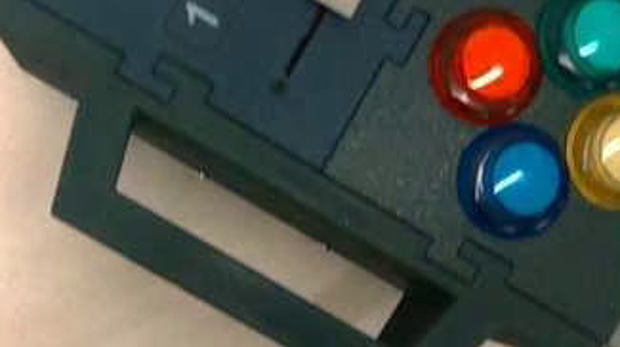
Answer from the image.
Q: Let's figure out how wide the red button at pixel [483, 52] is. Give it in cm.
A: Maybe 3.0 cm.
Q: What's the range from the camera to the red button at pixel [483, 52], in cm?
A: I'd say 22.8 cm.
